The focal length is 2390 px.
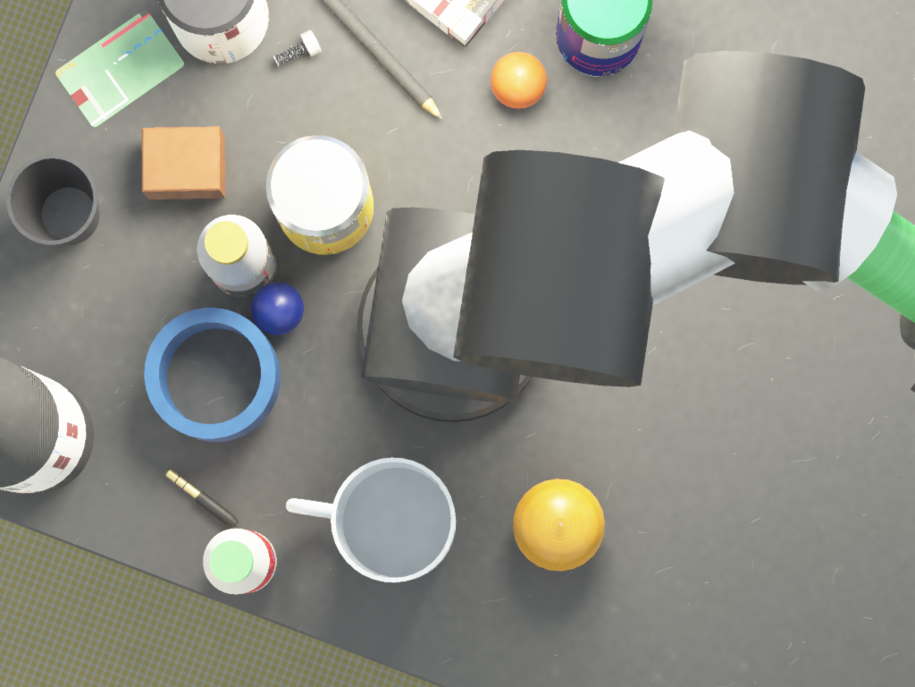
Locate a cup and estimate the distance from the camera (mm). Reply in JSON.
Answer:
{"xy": [54, 200], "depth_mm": 1833}

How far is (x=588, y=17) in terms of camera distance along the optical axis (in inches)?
67.91

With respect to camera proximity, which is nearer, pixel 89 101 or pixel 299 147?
pixel 299 147

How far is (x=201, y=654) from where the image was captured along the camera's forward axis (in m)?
2.42

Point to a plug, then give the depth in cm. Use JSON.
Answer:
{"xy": [204, 500], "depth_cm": 180.6}

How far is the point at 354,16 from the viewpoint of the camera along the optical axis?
6.033ft

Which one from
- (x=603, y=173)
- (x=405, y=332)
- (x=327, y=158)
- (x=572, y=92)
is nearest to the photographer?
(x=603, y=173)

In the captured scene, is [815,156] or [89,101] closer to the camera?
[815,156]

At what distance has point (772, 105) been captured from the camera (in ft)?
4.51

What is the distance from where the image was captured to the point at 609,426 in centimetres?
182.0

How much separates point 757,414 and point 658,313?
4.21 inches

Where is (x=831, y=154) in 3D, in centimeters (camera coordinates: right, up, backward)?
(21.6, 10.9, -138.3)

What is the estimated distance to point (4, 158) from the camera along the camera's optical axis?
246.8cm

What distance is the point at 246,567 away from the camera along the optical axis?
170.0 centimetres

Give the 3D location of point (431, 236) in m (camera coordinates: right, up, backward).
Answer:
(-0.018, 0.072, -1.621)

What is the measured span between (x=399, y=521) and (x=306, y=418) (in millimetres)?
106

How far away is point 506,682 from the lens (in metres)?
1.80

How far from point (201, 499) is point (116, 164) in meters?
0.27

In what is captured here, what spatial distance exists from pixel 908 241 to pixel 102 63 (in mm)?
700
